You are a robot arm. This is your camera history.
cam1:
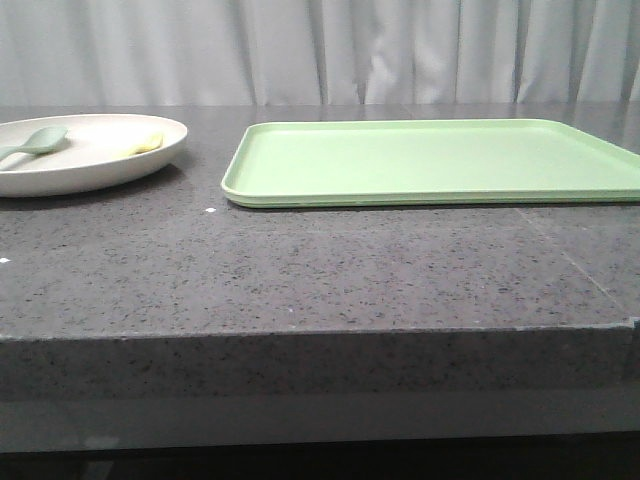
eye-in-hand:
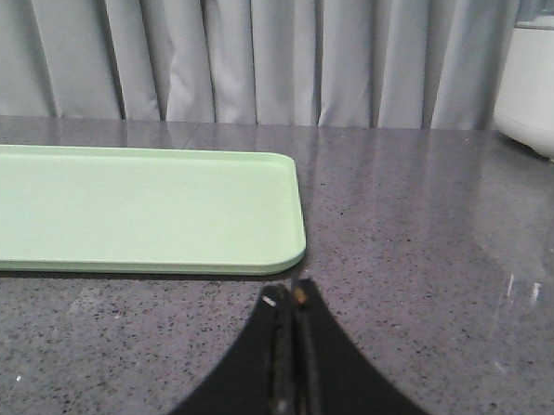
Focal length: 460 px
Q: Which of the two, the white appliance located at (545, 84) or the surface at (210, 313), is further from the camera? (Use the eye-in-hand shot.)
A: white appliance located at (545, 84)
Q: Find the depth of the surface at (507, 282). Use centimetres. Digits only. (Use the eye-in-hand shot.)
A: 31.7
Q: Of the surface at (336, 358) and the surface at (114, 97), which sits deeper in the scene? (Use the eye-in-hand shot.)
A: surface at (114, 97)
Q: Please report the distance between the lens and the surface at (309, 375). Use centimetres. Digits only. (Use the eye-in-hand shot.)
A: 7.5
